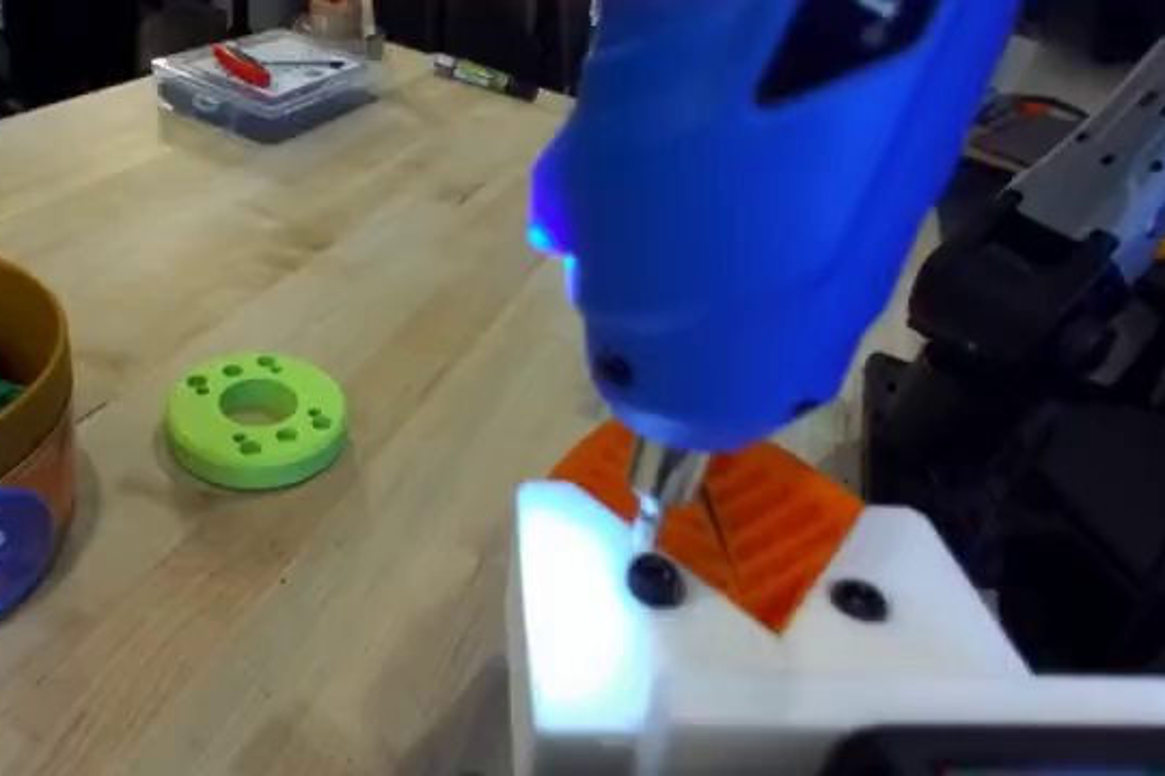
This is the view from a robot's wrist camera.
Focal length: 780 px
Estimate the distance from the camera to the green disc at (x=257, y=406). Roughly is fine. 41 cm
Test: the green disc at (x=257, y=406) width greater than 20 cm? No
